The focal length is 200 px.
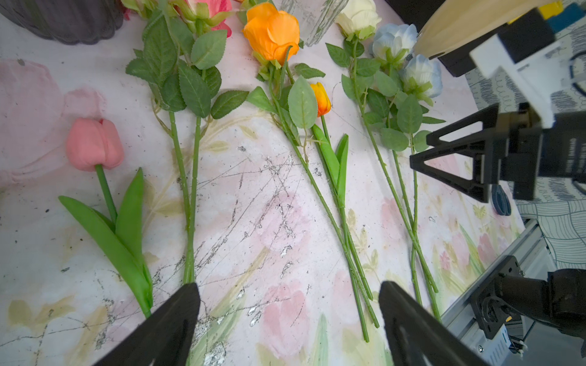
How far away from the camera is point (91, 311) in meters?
0.171

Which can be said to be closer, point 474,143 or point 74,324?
point 74,324

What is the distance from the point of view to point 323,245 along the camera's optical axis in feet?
0.902

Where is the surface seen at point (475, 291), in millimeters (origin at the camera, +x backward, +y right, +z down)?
(-383, 348, 197)

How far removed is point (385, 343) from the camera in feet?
0.930

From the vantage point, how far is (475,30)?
34.0 centimetres

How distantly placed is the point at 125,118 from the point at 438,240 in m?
0.500

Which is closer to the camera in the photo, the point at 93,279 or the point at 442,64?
the point at 93,279

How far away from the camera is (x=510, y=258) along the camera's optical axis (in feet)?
1.464

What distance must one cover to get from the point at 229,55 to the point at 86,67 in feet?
0.491

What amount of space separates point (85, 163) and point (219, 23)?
8.25 inches

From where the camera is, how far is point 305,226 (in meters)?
0.271

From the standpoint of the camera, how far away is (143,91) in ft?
0.732

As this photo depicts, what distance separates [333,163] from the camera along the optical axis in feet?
0.946

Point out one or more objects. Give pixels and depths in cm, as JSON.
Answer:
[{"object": "pink tulip", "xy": [95, 144], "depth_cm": 16.9}]

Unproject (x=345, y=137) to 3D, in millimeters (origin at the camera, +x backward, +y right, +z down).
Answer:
(-325, 88, -60)

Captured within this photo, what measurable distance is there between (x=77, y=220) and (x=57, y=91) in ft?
0.387
